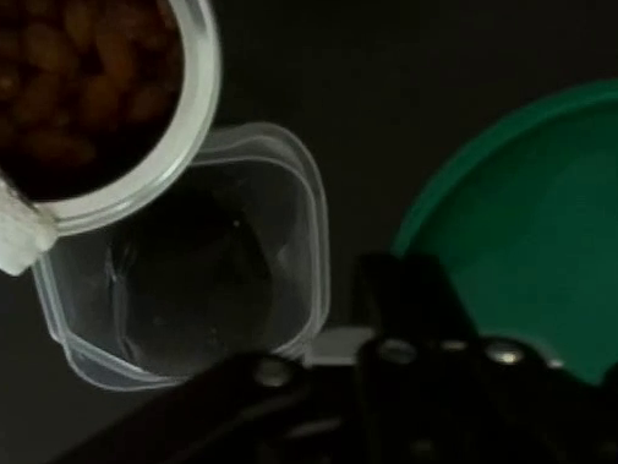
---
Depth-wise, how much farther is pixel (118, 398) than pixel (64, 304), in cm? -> 7.1 cm.
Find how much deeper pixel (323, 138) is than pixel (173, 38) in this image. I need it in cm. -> 8.2 cm.
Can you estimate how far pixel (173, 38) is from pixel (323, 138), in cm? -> 9.2 cm.
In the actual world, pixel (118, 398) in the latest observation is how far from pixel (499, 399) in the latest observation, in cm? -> 25.3 cm.
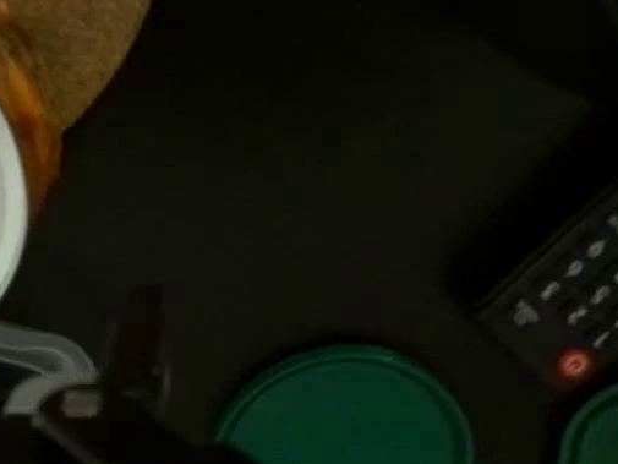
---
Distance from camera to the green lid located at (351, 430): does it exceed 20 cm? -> Yes.
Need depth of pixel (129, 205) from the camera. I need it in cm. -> 26.3 cm.
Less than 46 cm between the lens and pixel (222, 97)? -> Yes.
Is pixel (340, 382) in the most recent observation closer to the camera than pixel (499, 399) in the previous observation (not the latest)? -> No.
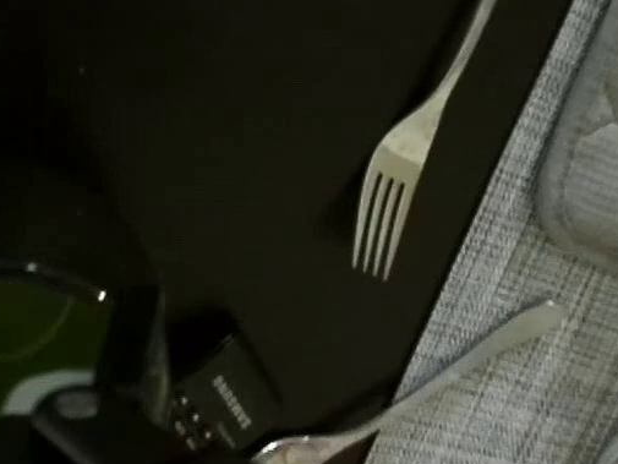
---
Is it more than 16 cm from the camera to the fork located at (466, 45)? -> Yes.
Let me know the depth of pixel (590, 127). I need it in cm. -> 36.9 cm.
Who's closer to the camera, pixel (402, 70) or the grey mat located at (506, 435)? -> Pixel (402, 70).
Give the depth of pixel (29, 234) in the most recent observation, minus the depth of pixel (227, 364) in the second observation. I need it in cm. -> -6.8 cm.
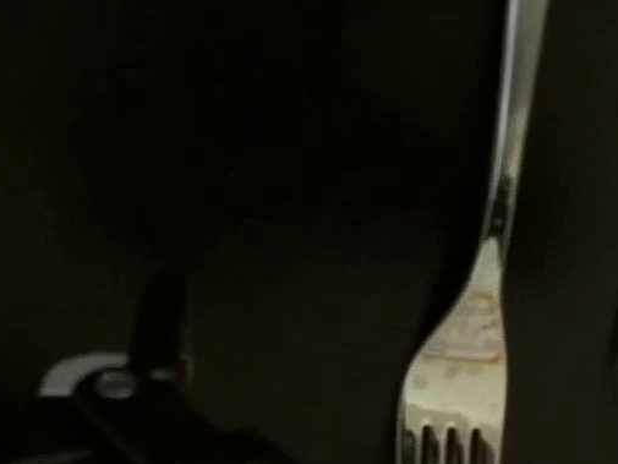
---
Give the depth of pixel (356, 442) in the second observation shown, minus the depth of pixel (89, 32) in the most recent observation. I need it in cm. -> 14.0 cm.
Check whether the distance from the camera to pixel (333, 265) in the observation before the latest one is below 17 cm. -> No.
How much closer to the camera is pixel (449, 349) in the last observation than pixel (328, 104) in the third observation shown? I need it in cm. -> 14.6 cm.
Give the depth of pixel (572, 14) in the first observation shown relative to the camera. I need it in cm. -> 29.3 cm.
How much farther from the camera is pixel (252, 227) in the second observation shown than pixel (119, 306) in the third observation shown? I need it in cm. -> 12.9 cm.
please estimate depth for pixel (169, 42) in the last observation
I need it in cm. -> 16.6 cm.
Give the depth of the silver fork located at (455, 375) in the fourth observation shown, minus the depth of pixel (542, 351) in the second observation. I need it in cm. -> -8.4 cm.
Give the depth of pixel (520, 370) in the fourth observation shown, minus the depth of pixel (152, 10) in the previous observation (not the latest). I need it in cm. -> -10.4 cm.
